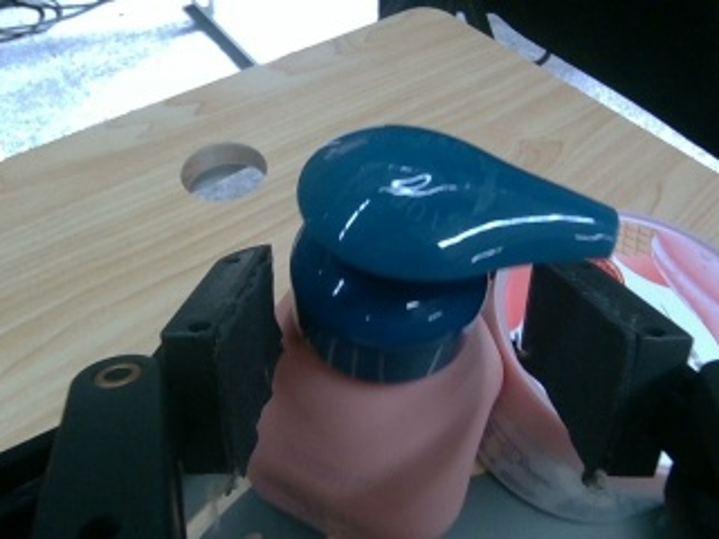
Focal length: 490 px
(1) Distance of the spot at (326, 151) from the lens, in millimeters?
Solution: 82 millimeters
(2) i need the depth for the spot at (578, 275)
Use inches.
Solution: 3.5 inches
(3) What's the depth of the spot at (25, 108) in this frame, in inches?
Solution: 49.1 inches
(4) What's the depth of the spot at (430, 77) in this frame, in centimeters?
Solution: 35.7 centimeters
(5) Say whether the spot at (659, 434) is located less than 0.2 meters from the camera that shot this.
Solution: yes
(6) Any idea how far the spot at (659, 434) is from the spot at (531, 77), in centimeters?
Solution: 34.4 centimeters
